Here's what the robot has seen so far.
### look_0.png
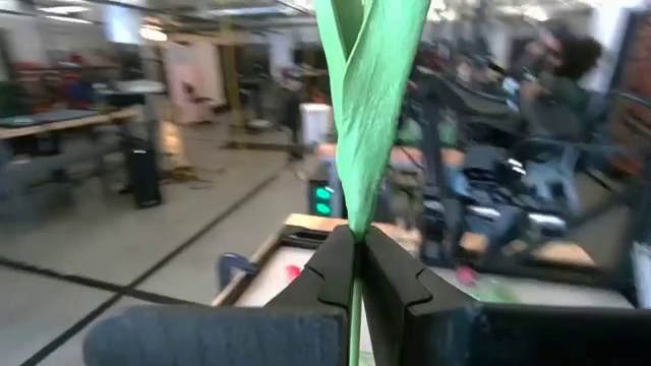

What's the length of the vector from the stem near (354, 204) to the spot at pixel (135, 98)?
approximately 4.35 m
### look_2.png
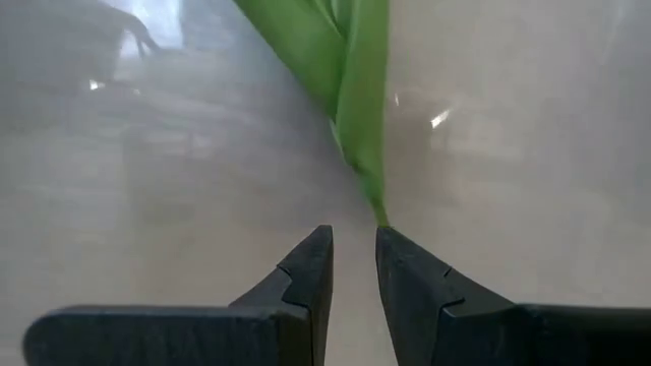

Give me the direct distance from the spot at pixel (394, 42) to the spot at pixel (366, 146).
approximately 0.03 m
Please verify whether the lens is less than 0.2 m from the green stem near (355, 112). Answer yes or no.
yes
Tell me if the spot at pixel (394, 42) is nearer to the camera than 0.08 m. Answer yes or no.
no
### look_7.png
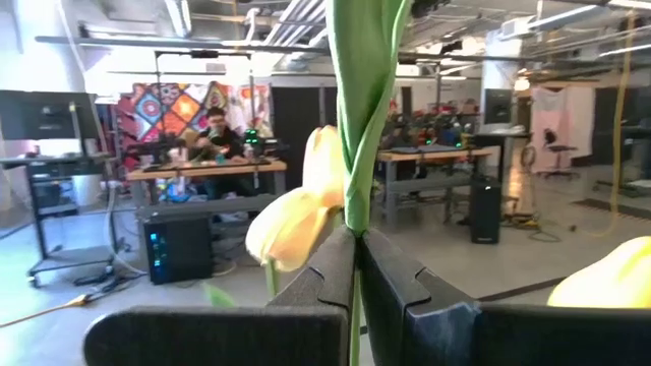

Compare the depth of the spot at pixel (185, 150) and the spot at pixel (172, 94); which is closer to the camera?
the spot at pixel (185, 150)
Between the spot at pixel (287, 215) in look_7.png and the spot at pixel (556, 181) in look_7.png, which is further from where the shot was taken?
the spot at pixel (556, 181) in look_7.png
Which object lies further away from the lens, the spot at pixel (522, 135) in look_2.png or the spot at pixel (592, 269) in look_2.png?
the spot at pixel (592, 269) in look_2.png
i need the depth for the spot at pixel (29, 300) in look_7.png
approximately 2.33 m
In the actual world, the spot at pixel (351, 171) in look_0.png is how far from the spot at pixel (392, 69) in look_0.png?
approximately 0.03 m
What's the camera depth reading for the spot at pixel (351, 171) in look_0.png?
approximately 0.10 m
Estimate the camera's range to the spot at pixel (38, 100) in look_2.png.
approximately 0.09 m
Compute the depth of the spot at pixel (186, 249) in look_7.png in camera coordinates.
approximately 2.59 m
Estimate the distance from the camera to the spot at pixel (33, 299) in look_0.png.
approximately 1.93 m
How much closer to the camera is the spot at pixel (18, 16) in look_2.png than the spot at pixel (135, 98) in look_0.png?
3.64 m
